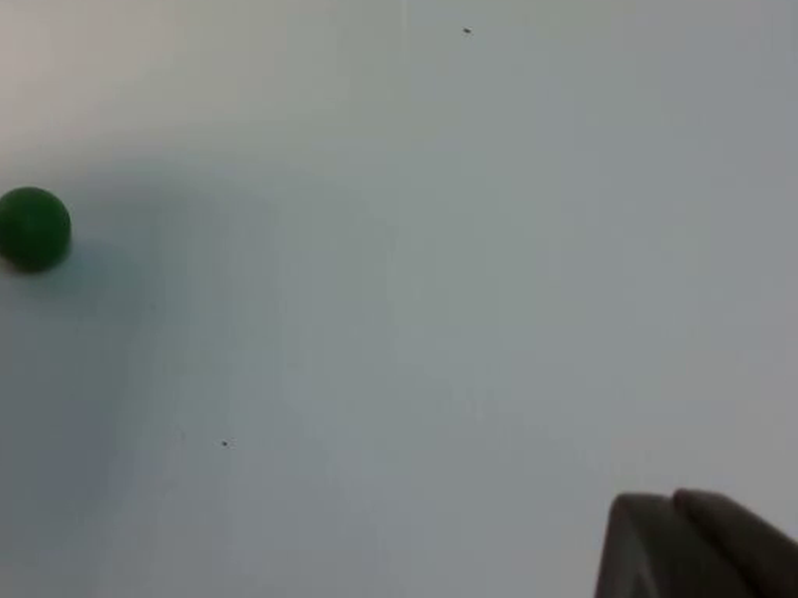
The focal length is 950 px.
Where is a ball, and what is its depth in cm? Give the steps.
Pixel: (28, 229)
Edge pixels: (29, 187), (29, 273)
Size in pixels = 273 - 187 = 86 px
True size ~ 4.7 cm
Distance = focal length * true size / size in pixels = 950 * 4.7 / 86 = 51.9 cm
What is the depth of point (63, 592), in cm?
39.9
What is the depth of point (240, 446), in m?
0.441
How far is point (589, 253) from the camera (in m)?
0.512
